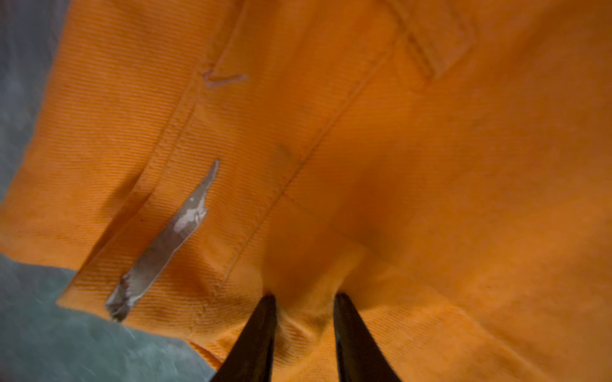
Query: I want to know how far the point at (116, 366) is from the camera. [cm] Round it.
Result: 16
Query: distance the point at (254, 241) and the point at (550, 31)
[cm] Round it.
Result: 12
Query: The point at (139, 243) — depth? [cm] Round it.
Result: 9
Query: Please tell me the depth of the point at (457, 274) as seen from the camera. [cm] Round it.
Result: 9
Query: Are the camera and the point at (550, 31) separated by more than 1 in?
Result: yep
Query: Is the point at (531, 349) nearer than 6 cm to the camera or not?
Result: nope
